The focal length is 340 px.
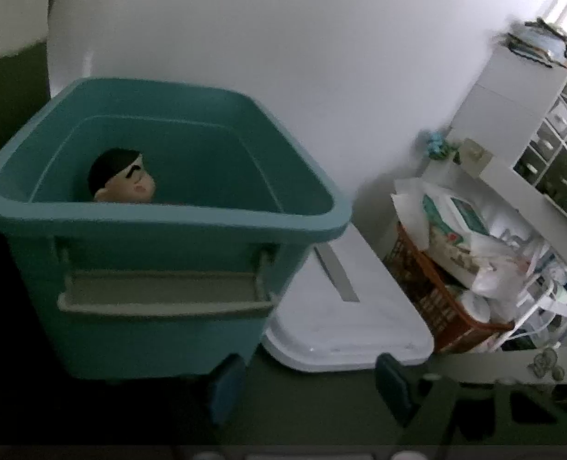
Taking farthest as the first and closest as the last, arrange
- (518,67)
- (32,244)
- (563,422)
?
(518,67) > (32,244) > (563,422)

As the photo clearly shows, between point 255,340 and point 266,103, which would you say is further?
point 266,103

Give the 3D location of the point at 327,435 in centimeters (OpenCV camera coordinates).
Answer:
(3.1, 15.3, 22.1)

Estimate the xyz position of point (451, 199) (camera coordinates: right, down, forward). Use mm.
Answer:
(243, -51, 453)

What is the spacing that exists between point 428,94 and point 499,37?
180 millimetres

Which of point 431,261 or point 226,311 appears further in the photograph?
point 431,261

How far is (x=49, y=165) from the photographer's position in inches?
8.10

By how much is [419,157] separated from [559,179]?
0.820 ft

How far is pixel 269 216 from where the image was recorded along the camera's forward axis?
0.491 ft

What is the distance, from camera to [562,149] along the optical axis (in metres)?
0.380

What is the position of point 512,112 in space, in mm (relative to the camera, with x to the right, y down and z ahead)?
(324, -185, 392)

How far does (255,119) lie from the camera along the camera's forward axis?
33.5 centimetres

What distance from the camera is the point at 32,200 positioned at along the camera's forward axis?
17.4 centimetres

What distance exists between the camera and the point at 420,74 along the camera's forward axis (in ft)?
1.481

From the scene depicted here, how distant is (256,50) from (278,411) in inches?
16.12

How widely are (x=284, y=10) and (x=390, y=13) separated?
0.147 m

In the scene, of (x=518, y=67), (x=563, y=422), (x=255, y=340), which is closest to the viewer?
(x=563, y=422)

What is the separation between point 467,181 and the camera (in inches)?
19.90

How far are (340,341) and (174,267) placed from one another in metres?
0.179

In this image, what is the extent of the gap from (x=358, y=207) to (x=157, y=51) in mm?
406

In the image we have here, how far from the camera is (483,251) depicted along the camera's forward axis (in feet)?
1.202

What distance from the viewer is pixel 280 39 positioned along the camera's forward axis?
0.396m

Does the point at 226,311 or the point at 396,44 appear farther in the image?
the point at 396,44
